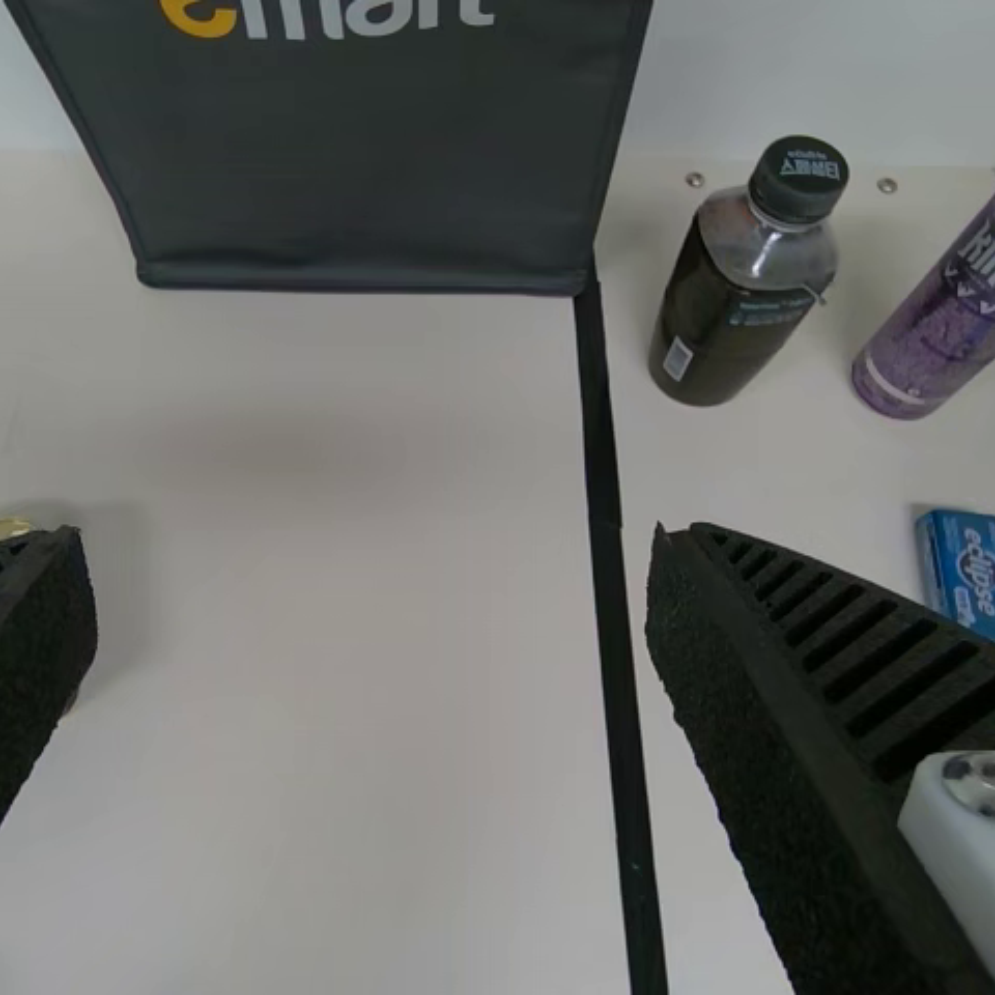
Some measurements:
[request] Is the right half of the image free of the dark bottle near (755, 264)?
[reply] No.
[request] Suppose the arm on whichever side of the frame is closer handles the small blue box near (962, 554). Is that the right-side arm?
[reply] Yes.
